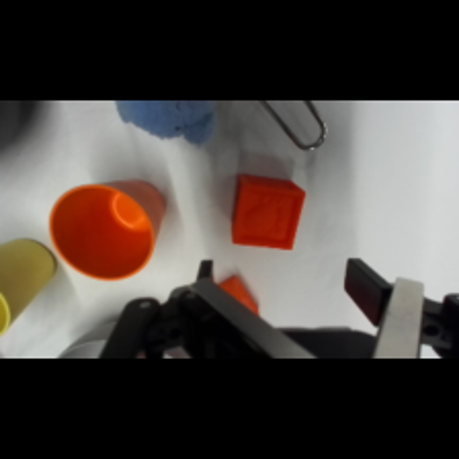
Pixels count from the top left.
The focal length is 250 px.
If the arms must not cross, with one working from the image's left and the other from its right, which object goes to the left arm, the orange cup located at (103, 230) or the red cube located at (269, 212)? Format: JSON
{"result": "the orange cup"}
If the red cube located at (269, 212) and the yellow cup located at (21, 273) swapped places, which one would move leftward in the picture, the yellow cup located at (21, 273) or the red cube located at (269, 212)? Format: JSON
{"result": "the red cube"}
